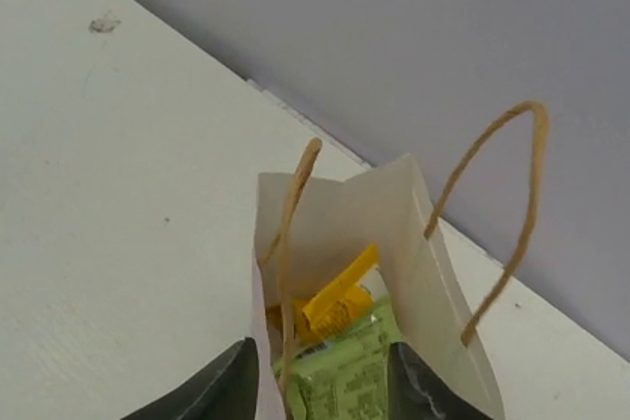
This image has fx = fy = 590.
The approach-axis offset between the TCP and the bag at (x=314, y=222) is 13 cm.
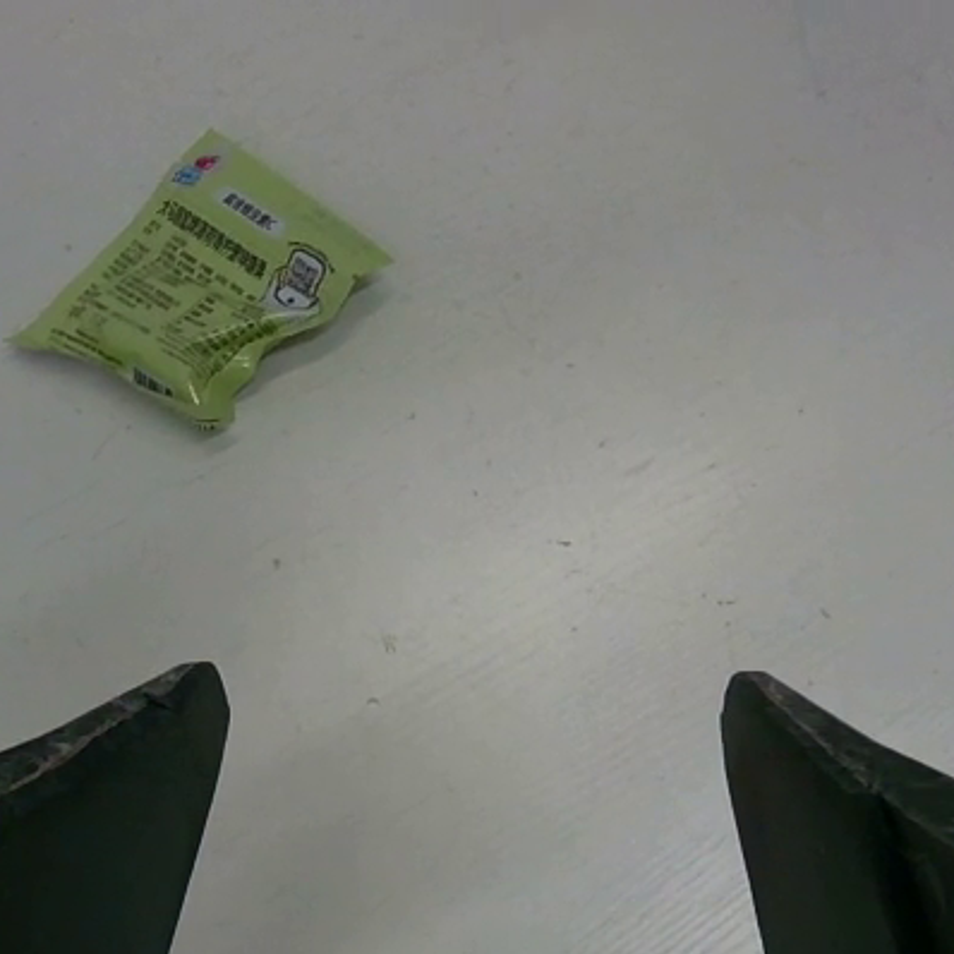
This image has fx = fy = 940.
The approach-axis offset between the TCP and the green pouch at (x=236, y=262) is 21 cm.
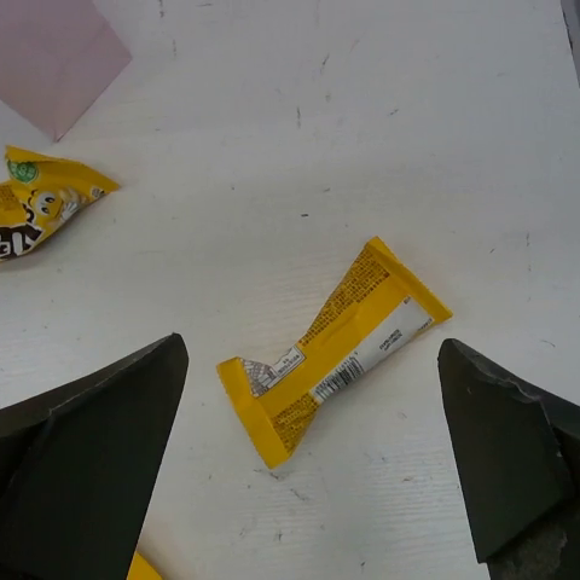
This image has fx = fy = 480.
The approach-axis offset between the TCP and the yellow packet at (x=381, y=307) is 9 cm.
